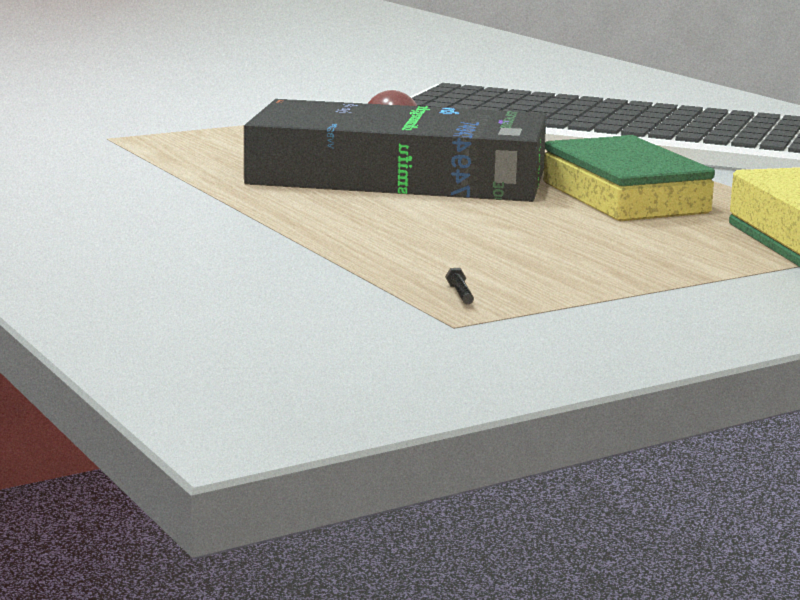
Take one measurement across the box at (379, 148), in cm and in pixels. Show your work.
Actual size ≈ 18.7 cm
Endpoints: (243, 141), (543, 157)
Size in the image = √((543 − 243)² + (157 − 141)²) = 300 px
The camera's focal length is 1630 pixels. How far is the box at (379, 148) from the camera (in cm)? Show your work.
Distance = focal length × actual size / size in the image = 1630 × 18.7 / 300 = 101.6 cm
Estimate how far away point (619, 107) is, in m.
1.207
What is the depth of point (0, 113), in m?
1.217
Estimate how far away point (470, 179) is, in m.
1.003
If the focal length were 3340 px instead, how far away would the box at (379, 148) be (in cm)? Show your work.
Distance = focal length × actual size / size in the image = 3340 × 18.7 / 300 = 208.2 cm
